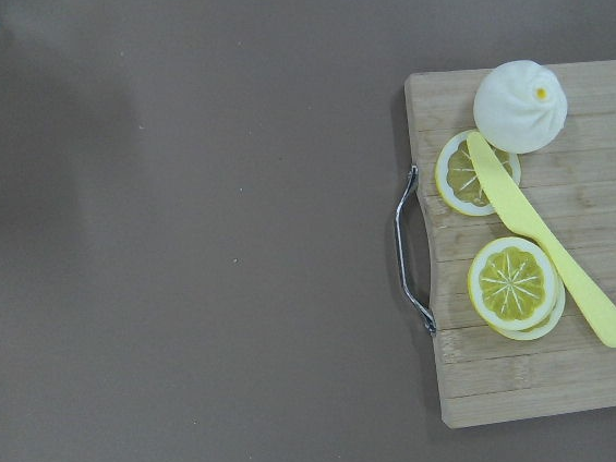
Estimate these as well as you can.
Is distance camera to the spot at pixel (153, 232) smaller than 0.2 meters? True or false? false
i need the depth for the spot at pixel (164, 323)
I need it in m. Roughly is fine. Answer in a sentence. Looking through the camera, the spot at pixel (164, 323) is about 0.34 meters away.
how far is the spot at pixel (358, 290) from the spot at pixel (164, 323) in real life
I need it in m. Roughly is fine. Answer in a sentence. distance from the spot at pixel (164, 323) to the spot at pixel (358, 290) is roughly 0.13 meters
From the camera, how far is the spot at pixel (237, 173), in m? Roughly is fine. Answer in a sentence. The camera is separated from the spot at pixel (237, 173) by 0.35 meters.
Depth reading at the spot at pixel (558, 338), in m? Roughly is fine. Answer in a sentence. In camera coordinates, the spot at pixel (558, 338) has a depth of 0.33 meters.
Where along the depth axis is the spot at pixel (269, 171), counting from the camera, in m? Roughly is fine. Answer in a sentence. The spot at pixel (269, 171) has a depth from the camera of 0.35 meters.
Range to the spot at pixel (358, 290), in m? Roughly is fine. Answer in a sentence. In this image, the depth of the spot at pixel (358, 290) is roughly 0.35 meters.
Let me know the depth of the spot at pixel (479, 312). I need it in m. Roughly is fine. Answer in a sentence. The distance from the camera to the spot at pixel (479, 312) comes out to 0.32 meters.
